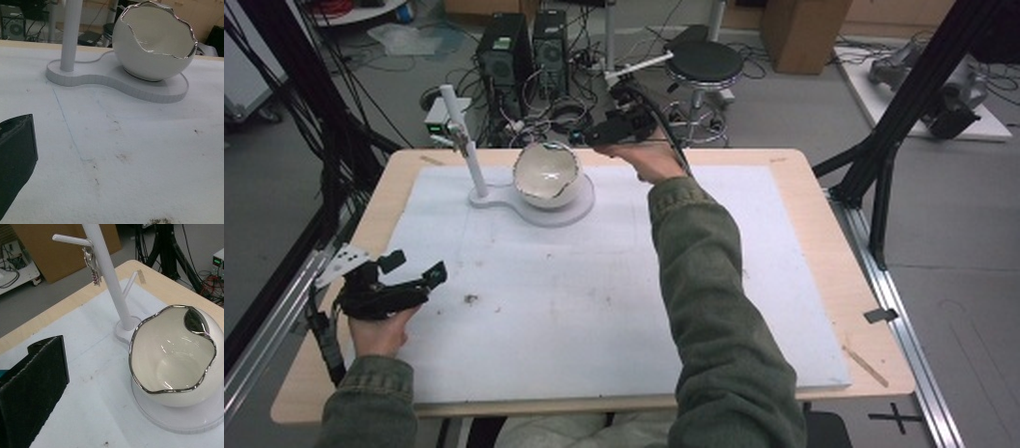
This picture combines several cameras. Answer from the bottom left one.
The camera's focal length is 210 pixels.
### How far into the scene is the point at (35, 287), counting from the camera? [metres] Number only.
1.892

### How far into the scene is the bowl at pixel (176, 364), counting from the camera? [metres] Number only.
0.317

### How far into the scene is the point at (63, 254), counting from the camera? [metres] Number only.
1.757

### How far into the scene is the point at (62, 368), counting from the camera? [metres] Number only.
0.093

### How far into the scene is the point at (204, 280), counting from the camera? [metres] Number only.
1.330

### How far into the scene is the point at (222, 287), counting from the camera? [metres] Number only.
1.297

